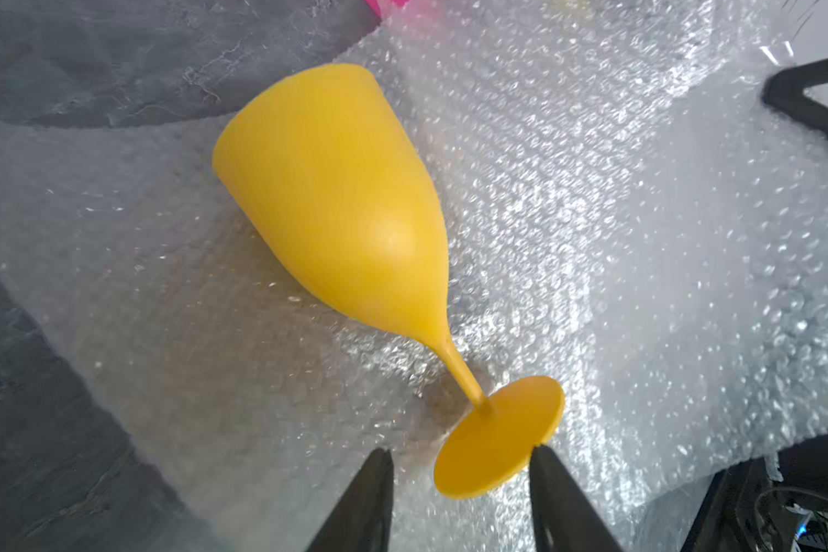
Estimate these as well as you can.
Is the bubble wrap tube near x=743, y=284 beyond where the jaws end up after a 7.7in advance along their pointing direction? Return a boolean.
false
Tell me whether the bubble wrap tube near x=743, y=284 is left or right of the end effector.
Right.
